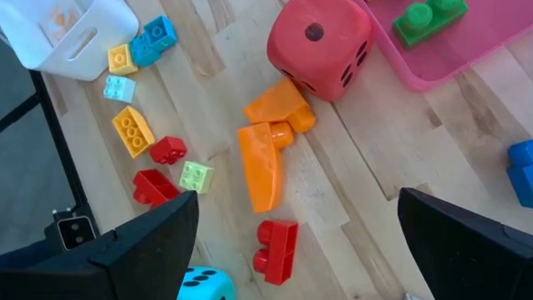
Prompt: After rotating the picture a whole turn, is the green brick at (429, 15) on the left or right of the red brick at (278, 251)?
Response: Right

Prompt: Would the red brick at (278, 251) have to move leftward in the image to sit directly above or below the green brick at (429, 15)?
Response: No

